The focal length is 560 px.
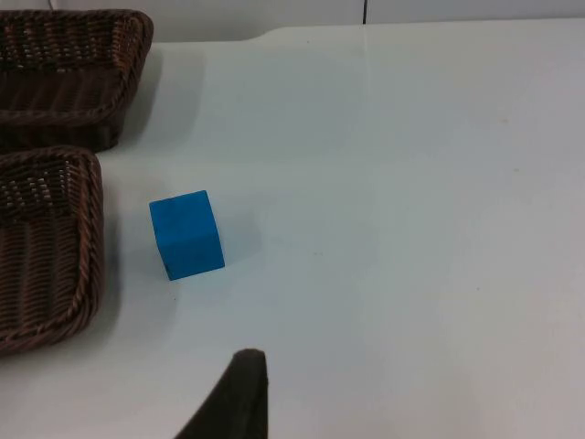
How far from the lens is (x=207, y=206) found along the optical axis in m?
0.461

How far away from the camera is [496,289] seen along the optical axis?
457mm

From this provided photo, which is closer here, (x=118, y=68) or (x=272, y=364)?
(x=272, y=364)

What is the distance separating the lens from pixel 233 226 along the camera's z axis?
51.1 cm

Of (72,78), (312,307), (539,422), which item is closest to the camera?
(539,422)

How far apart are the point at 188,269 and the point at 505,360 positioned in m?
0.259

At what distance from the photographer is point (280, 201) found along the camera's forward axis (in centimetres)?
52.9

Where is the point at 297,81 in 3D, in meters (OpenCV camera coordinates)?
(0.007, -0.179, 0.651)

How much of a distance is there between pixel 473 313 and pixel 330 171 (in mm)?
197

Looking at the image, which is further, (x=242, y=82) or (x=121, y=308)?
(x=242, y=82)

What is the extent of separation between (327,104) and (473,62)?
18.9cm

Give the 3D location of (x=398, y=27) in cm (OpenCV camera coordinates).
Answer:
(13.6, -26.5, 71.7)

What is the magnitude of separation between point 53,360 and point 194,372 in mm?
110

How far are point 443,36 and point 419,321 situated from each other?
42.0cm

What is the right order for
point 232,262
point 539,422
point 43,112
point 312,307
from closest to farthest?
point 539,422 → point 312,307 → point 232,262 → point 43,112

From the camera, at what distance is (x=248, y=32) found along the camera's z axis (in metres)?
0.732

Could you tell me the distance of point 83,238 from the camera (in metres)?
0.426

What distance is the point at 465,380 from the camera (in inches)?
16.03

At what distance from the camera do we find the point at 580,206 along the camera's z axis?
512mm

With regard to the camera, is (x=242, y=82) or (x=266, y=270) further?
(x=242, y=82)

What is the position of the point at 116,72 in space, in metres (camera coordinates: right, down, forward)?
(-0.201, -0.187, 0.645)

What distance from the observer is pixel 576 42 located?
2.240ft

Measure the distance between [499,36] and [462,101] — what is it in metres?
0.145
